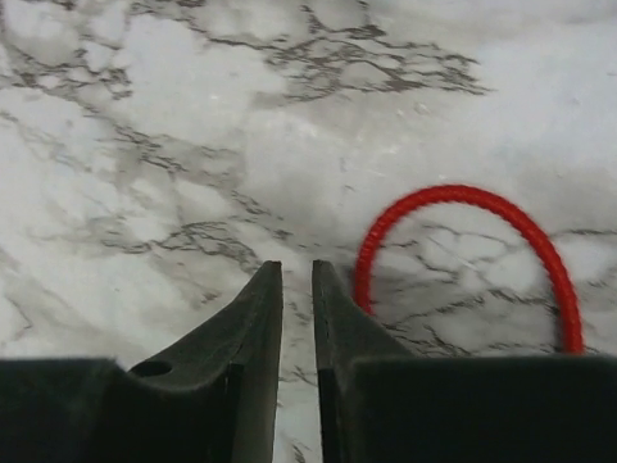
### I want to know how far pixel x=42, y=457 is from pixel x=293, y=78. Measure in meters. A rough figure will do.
0.15 m

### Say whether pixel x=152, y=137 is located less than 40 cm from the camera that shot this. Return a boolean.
True

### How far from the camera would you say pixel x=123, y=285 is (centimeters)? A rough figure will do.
19 cm

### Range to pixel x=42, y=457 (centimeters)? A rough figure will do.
3 cm

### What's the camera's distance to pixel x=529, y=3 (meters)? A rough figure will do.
0.14 m

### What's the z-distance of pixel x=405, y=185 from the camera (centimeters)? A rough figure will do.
16 cm

